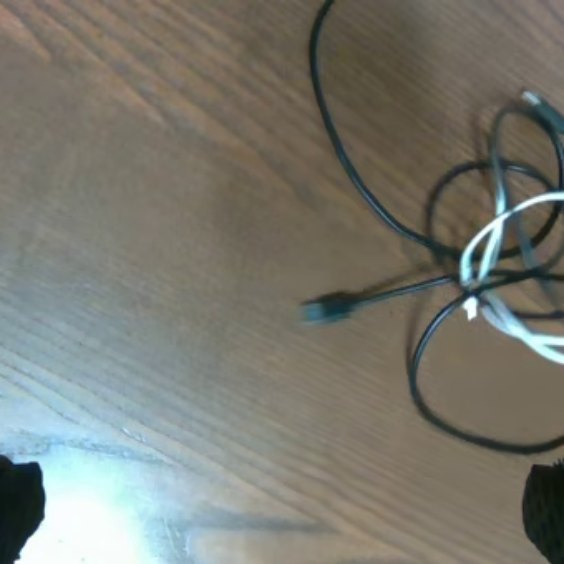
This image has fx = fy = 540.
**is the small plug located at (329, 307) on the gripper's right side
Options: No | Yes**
Yes

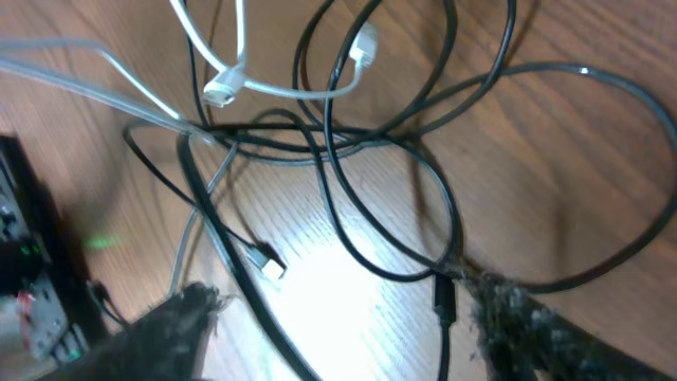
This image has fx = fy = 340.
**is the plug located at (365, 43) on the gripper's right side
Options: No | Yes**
Yes

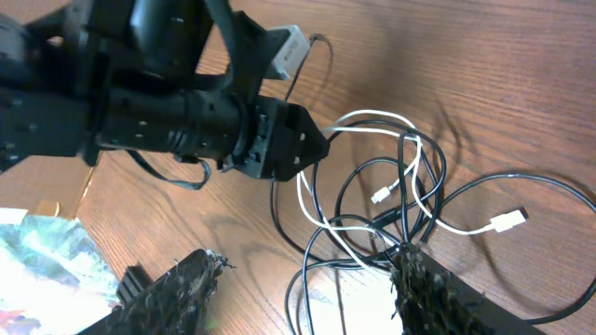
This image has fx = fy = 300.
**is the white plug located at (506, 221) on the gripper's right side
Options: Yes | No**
Yes

